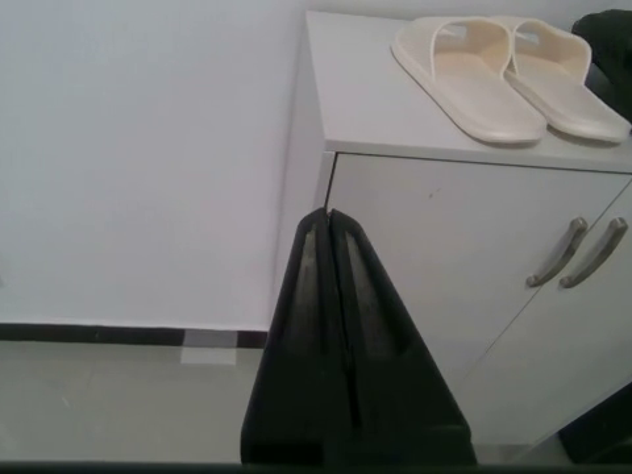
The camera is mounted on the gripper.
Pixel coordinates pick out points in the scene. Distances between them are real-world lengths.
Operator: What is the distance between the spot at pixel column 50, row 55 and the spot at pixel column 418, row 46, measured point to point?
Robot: 0.391 m
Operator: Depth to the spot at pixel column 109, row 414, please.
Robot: 0.750 m
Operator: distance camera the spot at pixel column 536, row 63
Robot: 0.375 m
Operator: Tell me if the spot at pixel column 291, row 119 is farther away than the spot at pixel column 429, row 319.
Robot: Yes
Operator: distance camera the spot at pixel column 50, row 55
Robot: 0.456 m
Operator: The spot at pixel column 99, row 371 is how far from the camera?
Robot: 0.792 m
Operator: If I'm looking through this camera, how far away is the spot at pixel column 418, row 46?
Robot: 0.347 m
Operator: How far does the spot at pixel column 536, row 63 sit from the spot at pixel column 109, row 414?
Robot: 0.820 m
